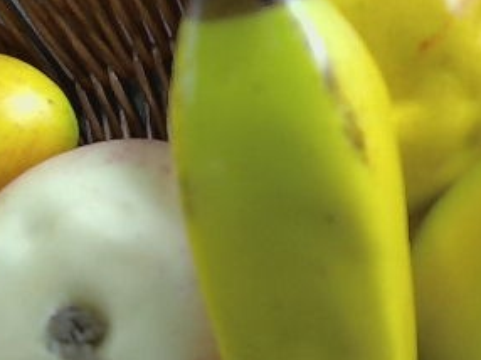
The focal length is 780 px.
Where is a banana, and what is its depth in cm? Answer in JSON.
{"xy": [283, 137], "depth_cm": 9.5}
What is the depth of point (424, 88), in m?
0.143
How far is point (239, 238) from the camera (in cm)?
9.9
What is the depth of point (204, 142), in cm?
9.8
